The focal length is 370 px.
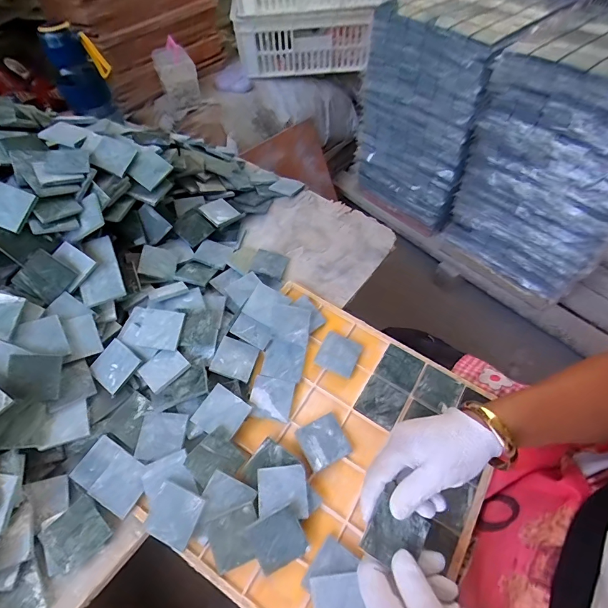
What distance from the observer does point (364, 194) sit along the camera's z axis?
1326 millimetres

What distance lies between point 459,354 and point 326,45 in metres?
0.958

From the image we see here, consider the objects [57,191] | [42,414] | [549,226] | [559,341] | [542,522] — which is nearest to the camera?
[542,522]

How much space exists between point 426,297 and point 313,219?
644 millimetres

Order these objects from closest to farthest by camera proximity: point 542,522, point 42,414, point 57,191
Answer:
point 542,522 → point 42,414 → point 57,191

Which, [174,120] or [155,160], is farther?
[174,120]

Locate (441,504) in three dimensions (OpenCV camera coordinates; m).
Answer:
(0.121, 0.177, 0.322)

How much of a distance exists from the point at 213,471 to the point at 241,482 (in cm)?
3.1

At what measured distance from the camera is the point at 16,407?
389mm

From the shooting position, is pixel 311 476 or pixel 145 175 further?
pixel 145 175

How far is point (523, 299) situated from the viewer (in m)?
1.012

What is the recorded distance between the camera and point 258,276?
52.8cm

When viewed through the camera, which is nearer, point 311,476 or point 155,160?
point 311,476

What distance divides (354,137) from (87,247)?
3.496 ft

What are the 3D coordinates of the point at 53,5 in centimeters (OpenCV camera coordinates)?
(-54.6, -65.0, 79.7)

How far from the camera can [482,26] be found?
0.896 meters

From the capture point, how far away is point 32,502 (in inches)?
14.79

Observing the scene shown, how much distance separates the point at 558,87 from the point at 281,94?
0.700 meters

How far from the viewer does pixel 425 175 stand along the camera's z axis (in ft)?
3.684

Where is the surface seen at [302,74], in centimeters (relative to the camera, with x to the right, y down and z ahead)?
(-0.5, -70.1, 111.7)

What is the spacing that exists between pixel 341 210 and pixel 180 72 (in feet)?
1.985

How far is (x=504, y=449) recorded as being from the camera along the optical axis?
31.2 centimetres

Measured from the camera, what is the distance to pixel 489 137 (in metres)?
0.872
